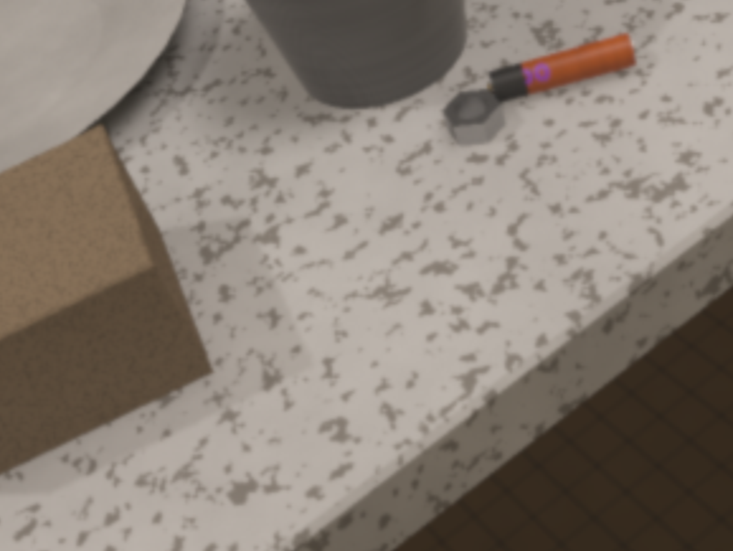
[request] Using depth, how far is the battery seen at 561,67 from the spot at 582,120, in cm? No need to be exact.
[reply] about 2 cm
[request] Using depth, how far is the spot at 145,415 from the spot at 417,11, in cm? No need to be exact.
[reply] about 15 cm
[request] Using depth, how far is the spot at 163,209 from the spot at 67,219, in cm? No need to be exact.
[reply] about 7 cm
[request] Using depth, how far is the spot at 549,189 from the spot at 19,191, in cm? No need to be exact.
[reply] about 15 cm
[request] At what distance from the camera does the spot at 67,219 appear, in cm? No need to be exact.
[reply] about 36 cm
[request] Ranking the spot at 145,415 and the spot at 163,209 by distance from the camera, which comes out farther?
[reply] the spot at 163,209
[request] How far back from the lens is the battery seen at 561,67, in cm? No need to be exact.
[reply] about 41 cm
